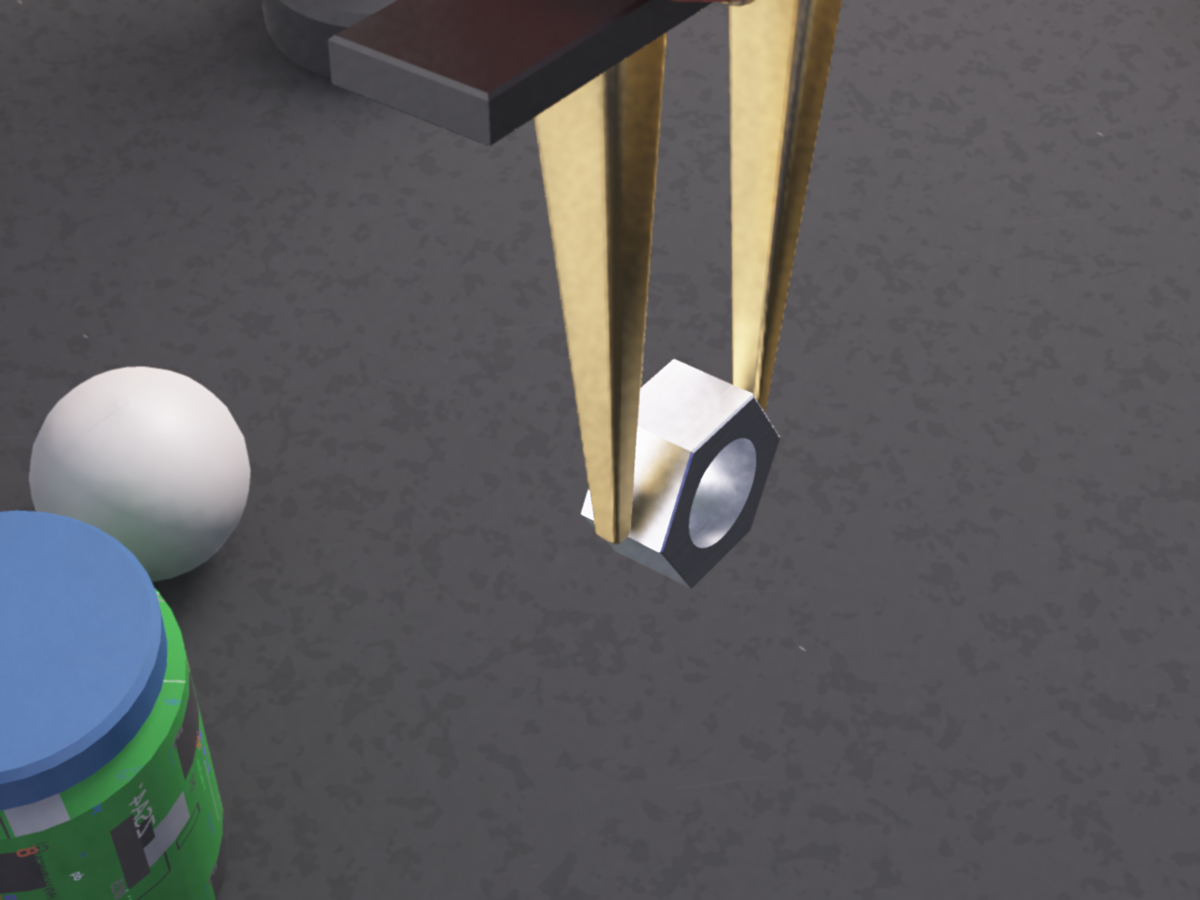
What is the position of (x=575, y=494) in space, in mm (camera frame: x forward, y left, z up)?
(692, 8, -15)

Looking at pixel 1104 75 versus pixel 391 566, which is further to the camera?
pixel 1104 75

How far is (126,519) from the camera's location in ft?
2.038

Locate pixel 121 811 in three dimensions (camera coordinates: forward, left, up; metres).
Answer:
(0.514, 0.117, -0.088)

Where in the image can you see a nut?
(677, 465)

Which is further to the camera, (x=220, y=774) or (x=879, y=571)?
(x=879, y=571)

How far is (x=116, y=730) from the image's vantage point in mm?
500

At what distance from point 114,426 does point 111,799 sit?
14.8cm

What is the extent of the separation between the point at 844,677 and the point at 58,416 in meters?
0.252

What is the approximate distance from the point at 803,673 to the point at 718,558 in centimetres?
35.4

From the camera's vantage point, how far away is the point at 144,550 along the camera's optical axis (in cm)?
62.8

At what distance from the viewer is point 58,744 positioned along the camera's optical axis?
1.616 feet

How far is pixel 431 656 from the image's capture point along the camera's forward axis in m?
0.650

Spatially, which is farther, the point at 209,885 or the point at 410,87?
the point at 209,885

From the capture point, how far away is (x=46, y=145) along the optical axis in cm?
79.9

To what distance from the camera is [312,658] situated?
0.648m

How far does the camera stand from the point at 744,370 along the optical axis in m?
0.300

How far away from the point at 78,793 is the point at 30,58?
418 millimetres
